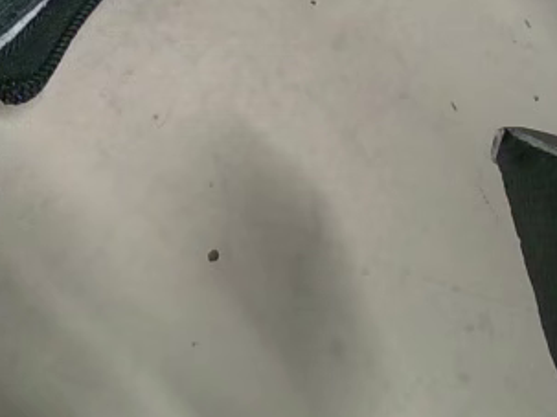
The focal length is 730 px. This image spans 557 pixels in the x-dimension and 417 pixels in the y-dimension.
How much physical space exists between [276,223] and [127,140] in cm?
3.1

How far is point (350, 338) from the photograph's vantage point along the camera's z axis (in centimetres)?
13.2

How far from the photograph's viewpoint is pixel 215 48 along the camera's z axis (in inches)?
5.61

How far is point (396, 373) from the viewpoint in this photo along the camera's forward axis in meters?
0.13

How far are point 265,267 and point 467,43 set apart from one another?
0.08m

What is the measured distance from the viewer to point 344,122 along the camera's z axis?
0.487 ft

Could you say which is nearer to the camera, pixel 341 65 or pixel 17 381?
pixel 17 381

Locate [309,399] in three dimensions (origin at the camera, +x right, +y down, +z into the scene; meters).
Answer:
(0.005, 0.031, 0.125)

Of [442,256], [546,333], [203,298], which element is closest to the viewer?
[546,333]

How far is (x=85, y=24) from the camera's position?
0.429 ft

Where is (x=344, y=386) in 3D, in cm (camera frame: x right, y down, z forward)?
(1.1, 3.0, 12.8)

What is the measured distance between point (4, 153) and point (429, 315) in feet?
0.27

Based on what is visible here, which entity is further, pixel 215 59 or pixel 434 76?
pixel 434 76

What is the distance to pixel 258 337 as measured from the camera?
0.12 metres

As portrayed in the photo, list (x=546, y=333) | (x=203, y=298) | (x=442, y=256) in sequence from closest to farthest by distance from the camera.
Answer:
1. (x=546, y=333)
2. (x=203, y=298)
3. (x=442, y=256)

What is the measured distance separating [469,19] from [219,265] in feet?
0.30

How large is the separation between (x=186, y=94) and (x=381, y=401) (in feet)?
0.21

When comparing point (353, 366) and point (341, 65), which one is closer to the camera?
point (353, 366)

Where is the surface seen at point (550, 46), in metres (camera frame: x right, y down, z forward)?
(0.065, -0.040, 0.182)

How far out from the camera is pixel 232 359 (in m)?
0.12

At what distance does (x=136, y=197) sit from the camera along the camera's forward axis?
0.408 ft

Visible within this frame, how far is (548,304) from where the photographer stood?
0.311ft

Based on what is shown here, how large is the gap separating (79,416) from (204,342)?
23 mm
